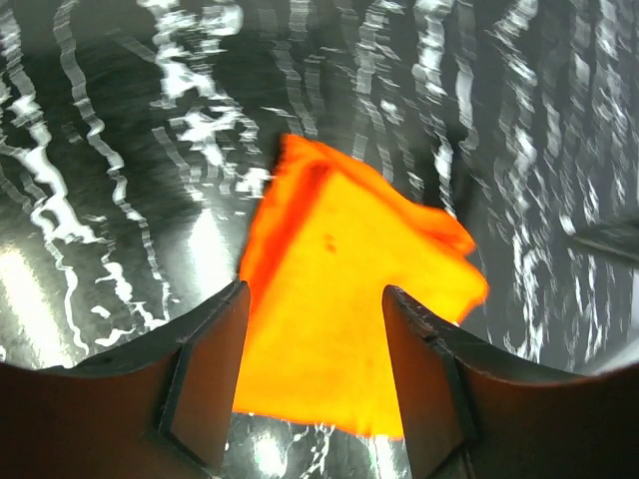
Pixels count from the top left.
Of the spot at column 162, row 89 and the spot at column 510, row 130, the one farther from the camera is the spot at column 510, row 130.
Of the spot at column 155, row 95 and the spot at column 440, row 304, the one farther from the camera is the spot at column 440, row 304.
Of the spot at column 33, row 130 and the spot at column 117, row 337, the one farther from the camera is the spot at column 117, row 337.
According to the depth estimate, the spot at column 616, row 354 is 64.0 centimetres from the camera.
